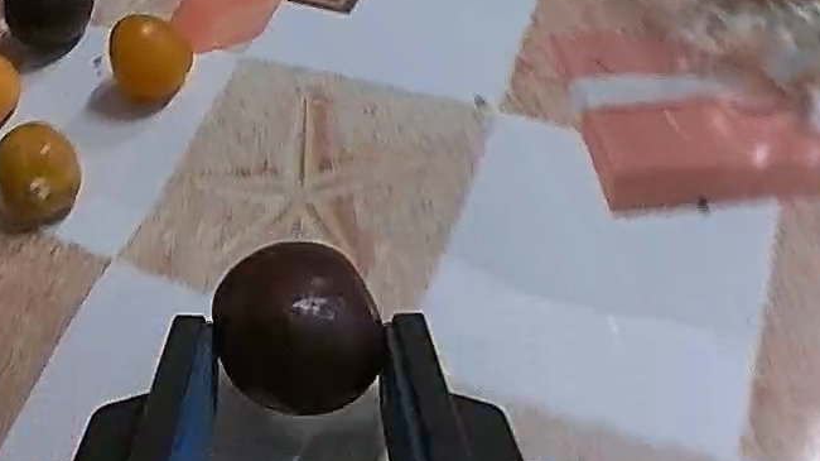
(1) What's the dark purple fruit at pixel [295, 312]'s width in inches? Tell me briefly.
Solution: Best guess: 1.0 in.
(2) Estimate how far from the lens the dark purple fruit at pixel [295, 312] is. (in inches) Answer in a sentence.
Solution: The depth is 4.4 in.
